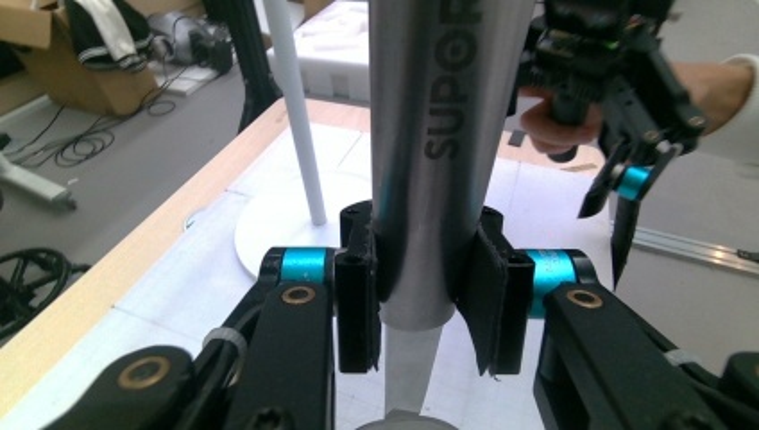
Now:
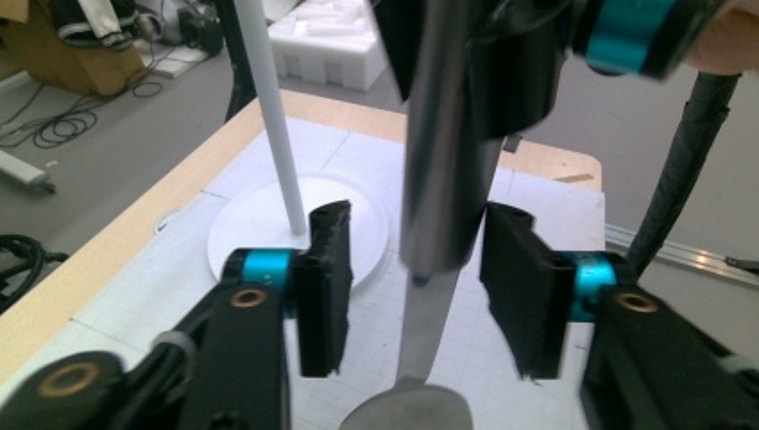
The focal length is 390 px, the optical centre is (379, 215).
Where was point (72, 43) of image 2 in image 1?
[91, 67]
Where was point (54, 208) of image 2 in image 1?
[76, 223]
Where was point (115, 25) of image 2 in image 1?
[131, 48]
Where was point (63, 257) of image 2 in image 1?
[87, 267]
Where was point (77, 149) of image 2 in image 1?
[96, 166]
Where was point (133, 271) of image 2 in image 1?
[166, 263]
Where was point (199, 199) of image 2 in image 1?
[224, 198]
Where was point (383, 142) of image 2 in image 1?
hidden
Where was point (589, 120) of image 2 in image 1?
hidden
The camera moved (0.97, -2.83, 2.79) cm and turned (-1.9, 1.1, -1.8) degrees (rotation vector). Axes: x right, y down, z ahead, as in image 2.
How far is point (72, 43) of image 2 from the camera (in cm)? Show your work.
In image 1: (91, 67)
Lens distortion: small
Without the rotation = (91, 67) rotated by (1.9, -1.1, 1.8) degrees = (80, 40)
Shift in x = 80 - 72 = 8 px, too small to triangulate
Estimated depth ≈ 159.3 cm
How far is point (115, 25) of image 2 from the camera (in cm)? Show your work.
In image 1: (131, 48)
Lens distortion: small
Without the rotation = (131, 48) rotated by (1.9, -1.1, 1.8) degrees = (122, 22)
Shift in x = 122 - 115 = 7 px, too small to triangulate
Estimated depth ≈ 165.0 cm
